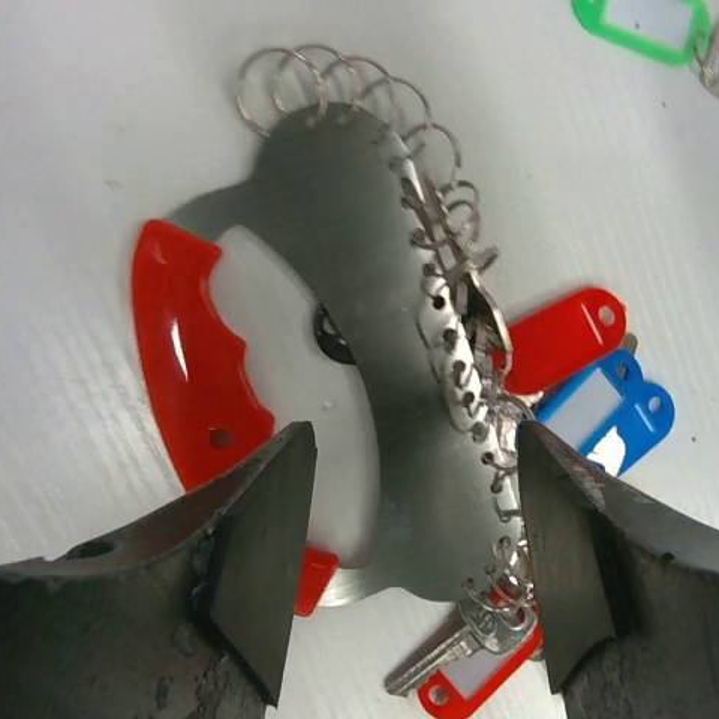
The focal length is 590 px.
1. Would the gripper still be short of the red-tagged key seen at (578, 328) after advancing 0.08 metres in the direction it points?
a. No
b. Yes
a.
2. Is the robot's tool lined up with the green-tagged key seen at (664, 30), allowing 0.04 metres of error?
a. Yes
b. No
b.
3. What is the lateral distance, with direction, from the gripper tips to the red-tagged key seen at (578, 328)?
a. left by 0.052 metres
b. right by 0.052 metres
b.
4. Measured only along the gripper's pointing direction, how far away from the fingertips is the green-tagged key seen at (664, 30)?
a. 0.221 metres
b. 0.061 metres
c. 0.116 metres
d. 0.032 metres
c.
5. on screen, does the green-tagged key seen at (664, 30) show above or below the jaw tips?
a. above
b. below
a.
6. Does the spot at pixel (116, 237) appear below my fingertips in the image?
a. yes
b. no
b.
